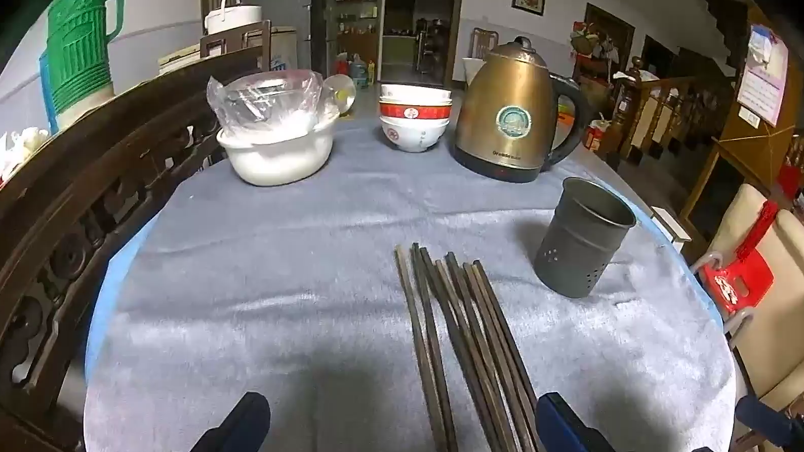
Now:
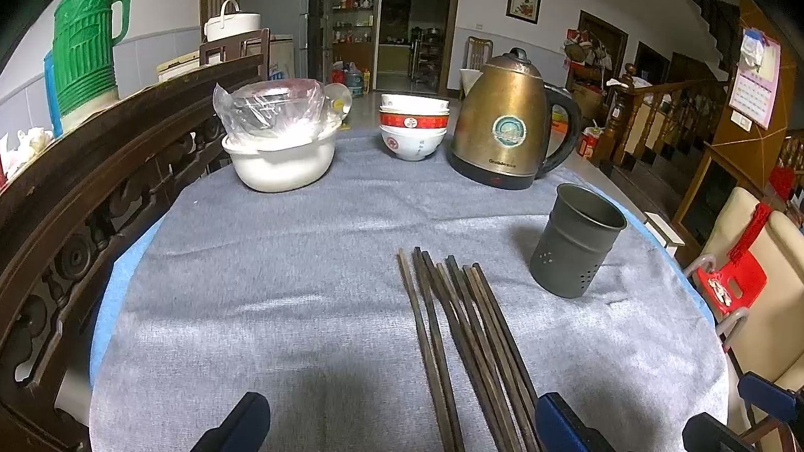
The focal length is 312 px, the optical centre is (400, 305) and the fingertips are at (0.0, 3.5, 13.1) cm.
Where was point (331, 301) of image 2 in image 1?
[325, 301]
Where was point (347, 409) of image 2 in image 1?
[340, 415]
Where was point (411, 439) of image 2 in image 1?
[405, 447]
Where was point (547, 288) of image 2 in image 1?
[551, 287]
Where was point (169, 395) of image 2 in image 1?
[161, 397]
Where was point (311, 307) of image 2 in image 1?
[304, 307]
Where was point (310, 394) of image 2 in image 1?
[303, 398]
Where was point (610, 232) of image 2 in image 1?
[618, 230]
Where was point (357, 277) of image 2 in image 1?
[352, 275]
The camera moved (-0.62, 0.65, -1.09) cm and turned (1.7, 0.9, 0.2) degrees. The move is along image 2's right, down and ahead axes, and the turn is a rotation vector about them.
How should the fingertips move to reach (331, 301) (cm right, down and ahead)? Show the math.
Same point in image 1: (325, 301)
Lens distortion: too large to triangulate
Depth ≈ 23.5 cm
Right of the camera = (x - centre x) * depth / focal length = (331 - 400) * 23.5 / 312 = -5.2 cm
Down from the camera = (y - centre y) * depth / focal length = (301 - 305) * 23.5 / 312 = -0.3 cm
From the fingertips = (right, down, depth) - fingertips = (-5.2, -0.3, 23.5) - (0.0, 3.5, 13.1) = (-5.2, -3.8, 10.4) cm
Would the fingertips close on that exact spot? no
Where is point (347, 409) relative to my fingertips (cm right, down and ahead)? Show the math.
Same point in image 1: (340, 415)
Lens distortion: too large to triangulate
Depth ≈ 18.1 cm
Right of the camera ≈ -3.2 cm
Down from the camera ≈ 6.3 cm
From the fingertips = (right, down, depth) - fingertips = (-3.2, 6.3, 18.1) - (0.0, 3.5, 13.1) = (-3.2, 2.8, 5.0) cm
Would the fingertips close on that exact spot? no
